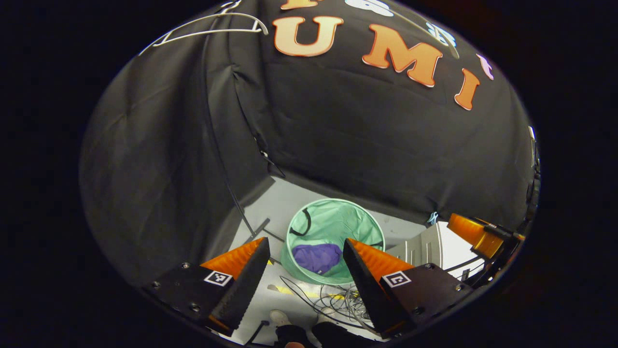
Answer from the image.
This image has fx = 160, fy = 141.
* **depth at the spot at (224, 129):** 62.7 centimetres
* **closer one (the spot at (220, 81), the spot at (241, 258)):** the spot at (241, 258)
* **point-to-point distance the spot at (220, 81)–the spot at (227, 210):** 73.8 centimetres
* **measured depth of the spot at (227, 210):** 72.8 centimetres
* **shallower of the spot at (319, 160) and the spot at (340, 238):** the spot at (340, 238)
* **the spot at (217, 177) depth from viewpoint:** 65.8 centimetres
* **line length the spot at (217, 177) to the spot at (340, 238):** 64.1 centimetres
